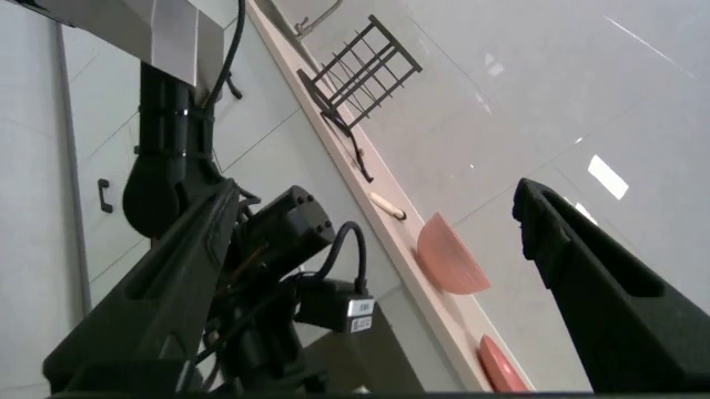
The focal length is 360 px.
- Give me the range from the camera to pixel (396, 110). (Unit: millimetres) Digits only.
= 1312
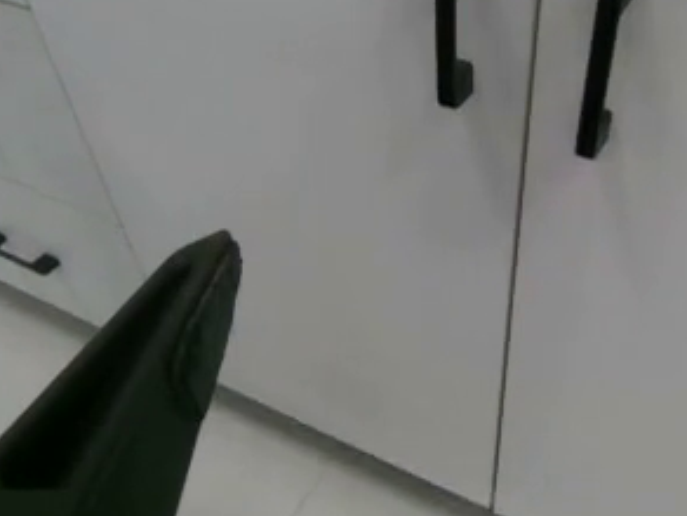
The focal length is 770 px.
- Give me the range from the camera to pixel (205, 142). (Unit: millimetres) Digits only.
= 589
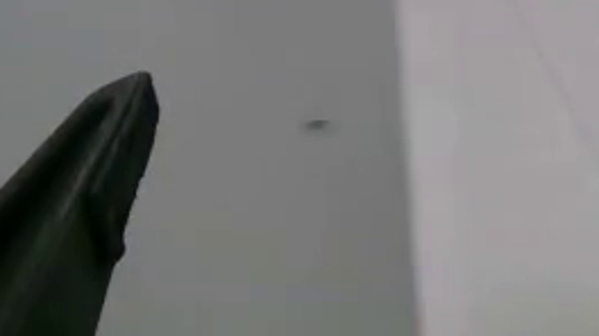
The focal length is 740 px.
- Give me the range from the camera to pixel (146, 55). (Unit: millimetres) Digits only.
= 354
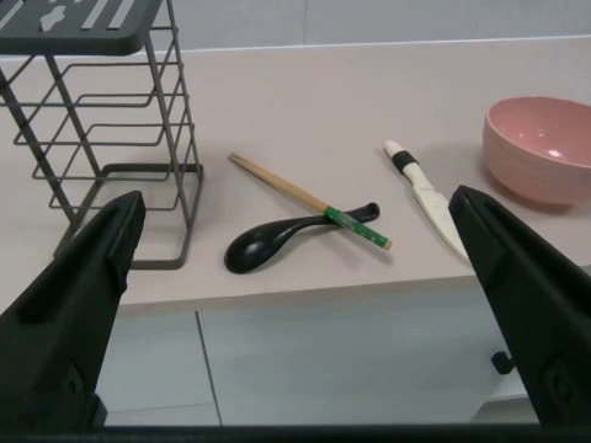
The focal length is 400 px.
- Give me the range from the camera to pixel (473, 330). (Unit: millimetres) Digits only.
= 449
